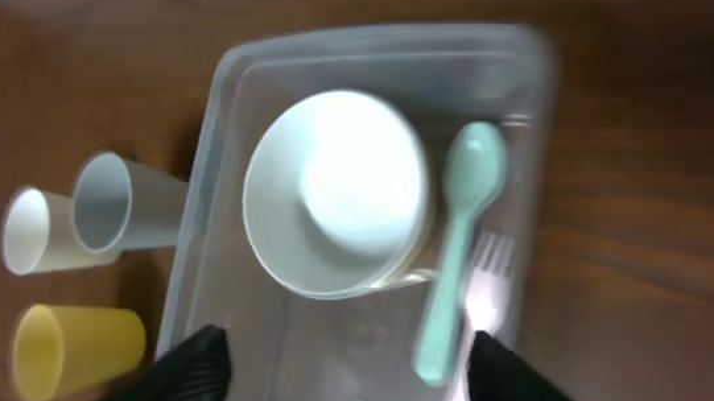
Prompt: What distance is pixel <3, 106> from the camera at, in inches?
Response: ~24.3 in

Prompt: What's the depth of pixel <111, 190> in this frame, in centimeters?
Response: ~34.5 cm

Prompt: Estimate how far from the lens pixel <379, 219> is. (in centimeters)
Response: ~27.4 cm

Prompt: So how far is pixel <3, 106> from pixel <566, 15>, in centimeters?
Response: ~74.4 cm

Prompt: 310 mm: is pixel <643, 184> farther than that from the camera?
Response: no

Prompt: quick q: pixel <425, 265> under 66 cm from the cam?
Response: yes

